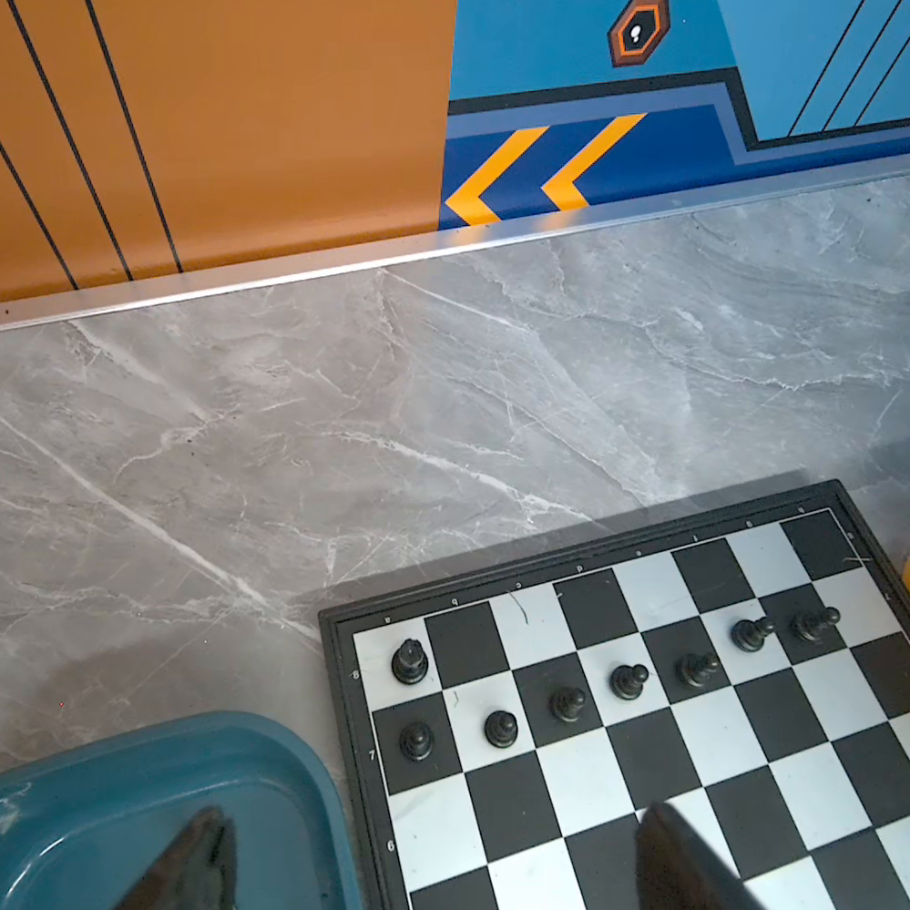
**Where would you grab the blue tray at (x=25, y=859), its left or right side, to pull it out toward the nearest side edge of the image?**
left

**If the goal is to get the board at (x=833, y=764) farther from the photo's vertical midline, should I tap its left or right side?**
left

